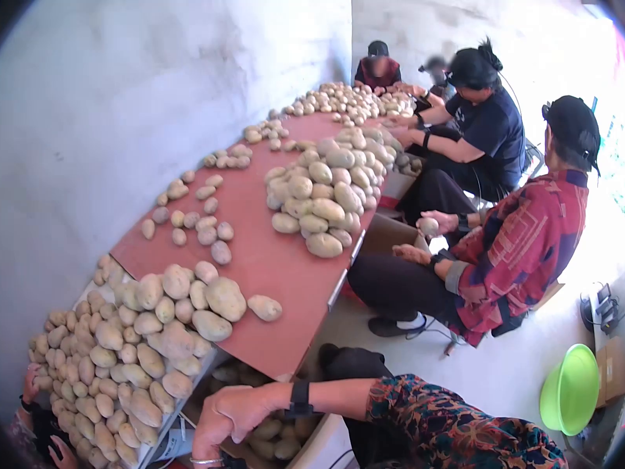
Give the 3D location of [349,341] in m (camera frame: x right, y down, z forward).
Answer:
(0.142, 0.410, 0.854)

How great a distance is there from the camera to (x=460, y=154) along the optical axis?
806 millimetres

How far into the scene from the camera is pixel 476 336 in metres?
0.561

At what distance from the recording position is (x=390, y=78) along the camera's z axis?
163.4cm

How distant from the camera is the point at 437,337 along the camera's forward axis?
0.800 meters

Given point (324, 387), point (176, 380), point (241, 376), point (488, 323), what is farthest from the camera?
point (241, 376)

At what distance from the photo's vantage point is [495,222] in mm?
461

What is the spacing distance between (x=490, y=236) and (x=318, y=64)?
171.4cm

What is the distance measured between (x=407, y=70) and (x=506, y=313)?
7.768 feet

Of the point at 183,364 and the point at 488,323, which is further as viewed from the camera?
the point at 488,323

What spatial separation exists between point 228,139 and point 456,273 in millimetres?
1072

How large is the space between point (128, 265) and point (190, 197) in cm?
35.1

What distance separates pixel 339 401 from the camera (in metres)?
0.290

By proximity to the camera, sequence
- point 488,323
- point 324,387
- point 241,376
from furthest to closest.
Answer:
point 241,376, point 488,323, point 324,387

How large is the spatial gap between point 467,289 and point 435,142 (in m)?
0.663

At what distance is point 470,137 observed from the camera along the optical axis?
0.784m

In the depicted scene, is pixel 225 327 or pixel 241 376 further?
pixel 241 376

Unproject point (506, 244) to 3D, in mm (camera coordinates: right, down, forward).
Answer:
(416, 20, 391)

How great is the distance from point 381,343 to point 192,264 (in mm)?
712

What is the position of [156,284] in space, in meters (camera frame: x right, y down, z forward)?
(-0.358, 0.114, 0.455)

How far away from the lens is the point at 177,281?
466 mm

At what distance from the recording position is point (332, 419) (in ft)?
1.491

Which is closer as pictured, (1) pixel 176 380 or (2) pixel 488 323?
(1) pixel 176 380
